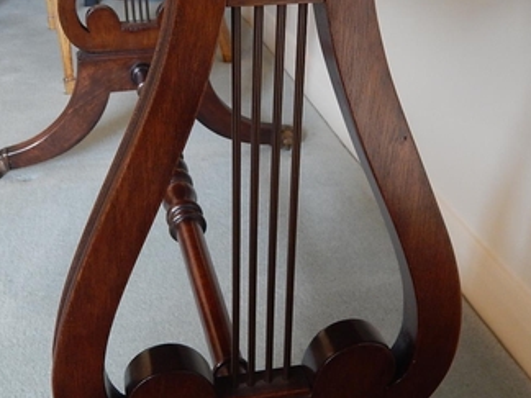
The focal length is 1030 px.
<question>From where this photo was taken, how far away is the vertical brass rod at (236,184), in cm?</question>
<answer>73.6 cm</answer>
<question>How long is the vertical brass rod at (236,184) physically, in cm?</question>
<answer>26.3 cm</answer>
